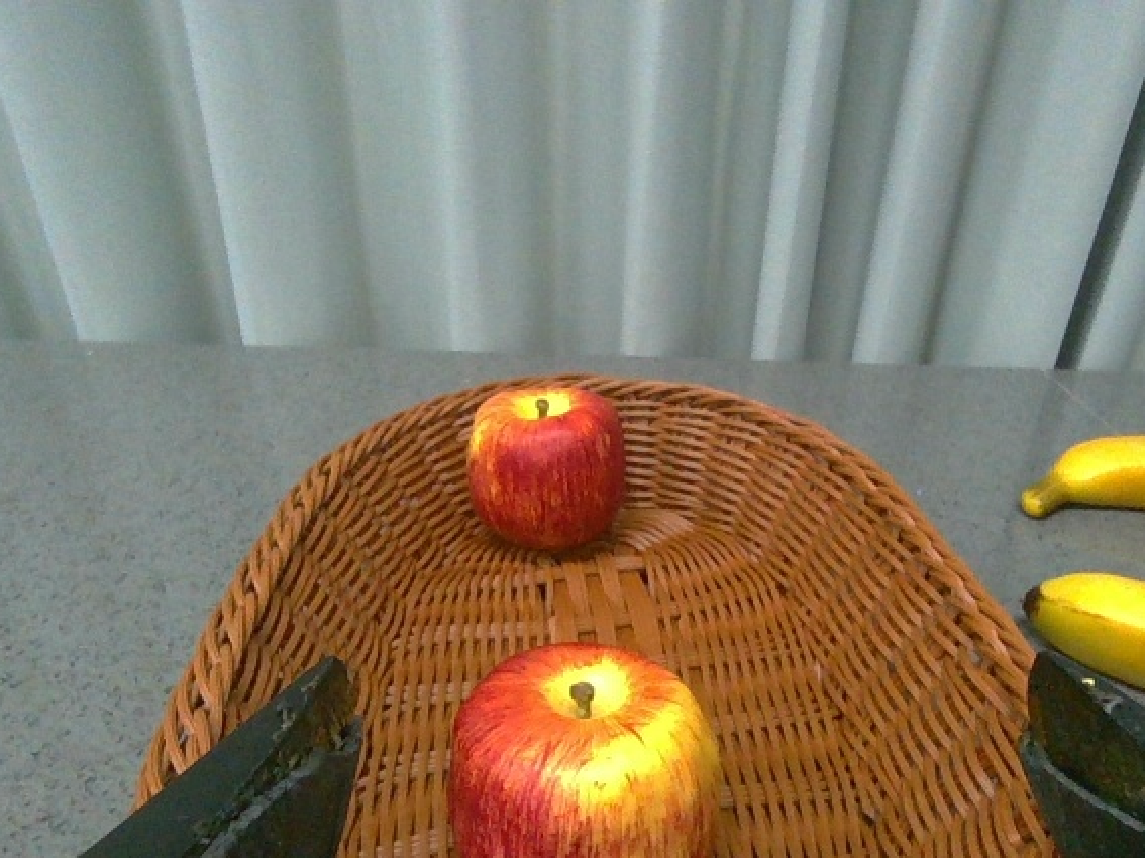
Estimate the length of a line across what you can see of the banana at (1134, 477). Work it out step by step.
Physical size ≈ 3.9 cm
Edges: (1134, 506), (1135, 436)
Size in the image = sqrt((1135 - 1134)^2 + (506 - 436)^2) = 70 px
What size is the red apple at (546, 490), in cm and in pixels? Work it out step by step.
Physical size ≈ 7.2 cm
Edges: (546, 388), (546, 550)
Size in the image = 550 - 388 = 162 px
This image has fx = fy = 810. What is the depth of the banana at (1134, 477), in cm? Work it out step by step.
Distance = focal length * physical size / size in the image = 810 * 3.9 / 70 = 45.1 cm
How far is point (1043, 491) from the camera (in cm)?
43.6
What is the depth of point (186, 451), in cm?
48.0
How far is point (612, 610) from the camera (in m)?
0.34
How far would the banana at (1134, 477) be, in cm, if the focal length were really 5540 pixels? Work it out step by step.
Distance = focal length * physical size / size in the image = 5540 * 3.9 / 70 = 308.7 cm
